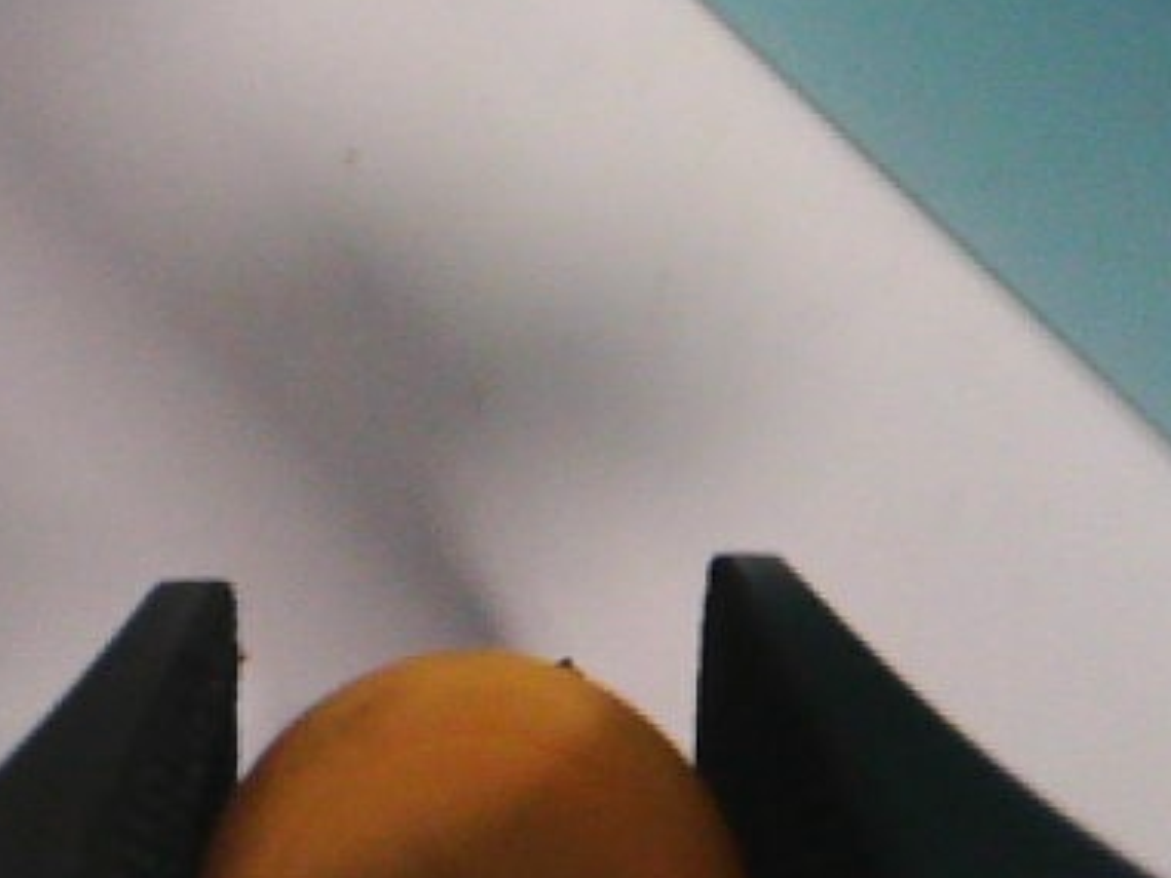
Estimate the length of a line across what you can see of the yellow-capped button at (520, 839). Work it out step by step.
Physical size ≈ 3.3 cm
Edges: (217, 839), (731, 839)
Size in pixels = 731 - 217 = 514 px
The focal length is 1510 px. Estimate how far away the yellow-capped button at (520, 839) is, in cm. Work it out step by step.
Depth = focal length * physical size / size in pixels = 1510 * 3.3 / 514 = 9.7 cm
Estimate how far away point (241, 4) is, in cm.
22.5
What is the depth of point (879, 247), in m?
0.22
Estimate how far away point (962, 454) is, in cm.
21.7
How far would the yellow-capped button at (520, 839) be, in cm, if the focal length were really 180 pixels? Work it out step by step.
Depth = focal length * physical size / size in pixels = 180 * 3.3 / 514 = 1.2 cm
